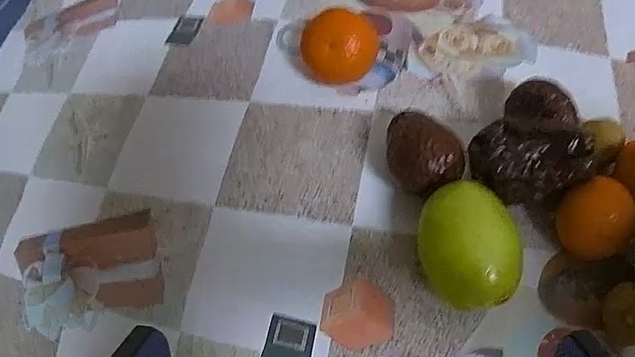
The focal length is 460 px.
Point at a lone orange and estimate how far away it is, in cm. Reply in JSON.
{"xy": [339, 45], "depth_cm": 21.3}
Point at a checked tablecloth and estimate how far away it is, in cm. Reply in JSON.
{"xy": [230, 147], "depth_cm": 22.7}
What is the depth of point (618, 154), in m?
0.186
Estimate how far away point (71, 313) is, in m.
0.192
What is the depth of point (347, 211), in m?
0.207
